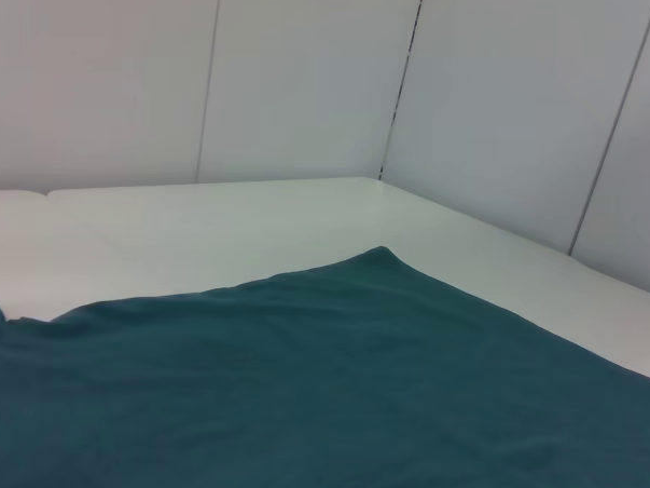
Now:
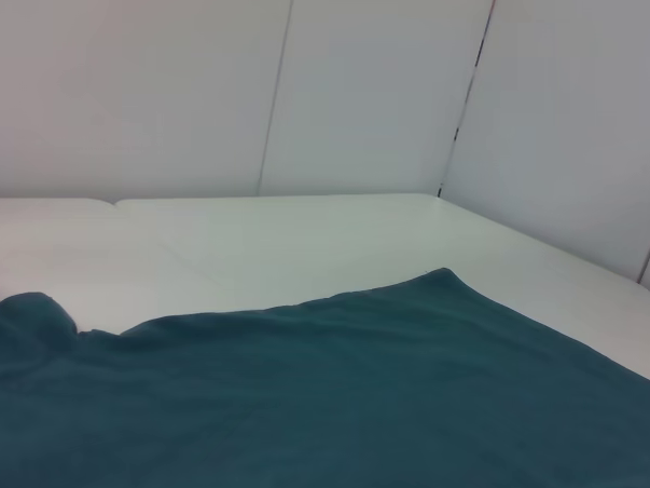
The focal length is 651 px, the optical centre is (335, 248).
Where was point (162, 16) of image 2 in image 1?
[86, 3]
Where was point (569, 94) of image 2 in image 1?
[498, 75]
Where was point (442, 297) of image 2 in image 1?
[378, 274]
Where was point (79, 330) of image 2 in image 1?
[7, 318]
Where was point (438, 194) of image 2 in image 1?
[378, 178]
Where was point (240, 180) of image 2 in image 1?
[177, 168]
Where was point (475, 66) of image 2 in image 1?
[409, 50]
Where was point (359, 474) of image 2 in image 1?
[290, 441]
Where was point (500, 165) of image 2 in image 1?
[436, 147]
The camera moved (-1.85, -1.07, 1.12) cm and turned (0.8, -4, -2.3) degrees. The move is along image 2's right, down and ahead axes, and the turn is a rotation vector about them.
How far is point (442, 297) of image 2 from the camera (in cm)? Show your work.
Match in image 1: (378, 274)
Lens distortion: small
Without the rotation = (378, 274) rotated by (-0.8, 4, 2.3) degrees = (423, 286)
Parallax in x = 423 - 442 = -19 px
Pixels from centre = 423 - 335 = 88 px
Depth = (focal length · move right - pixels from centre · move ahead) / parallax = (651 · (-1.85) - 88 · 1.12) / (-19) = (-1204.35 - 98.56) / (-19) = -1302.91 / (-19) = 68.6 cm
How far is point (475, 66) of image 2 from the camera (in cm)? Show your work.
Match in image 1: (409, 50)
Lens distortion: small
Without the rotation = (409, 50) rotated by (-0.8, 4, 2.3) degrees = (463, 62)
Parallax in x = 463 - 475 = -12 px
Pixels from centre = 463 - 335 = 128 px
Depth = (focal length · move right - pixels from centre · move ahead) / parallax = (651 · (-1.85) - 128 · 1.12) / (-12) = (-1204.35 - 143.36) / (-12) = -1347.71 / (-12) = 112.3 cm
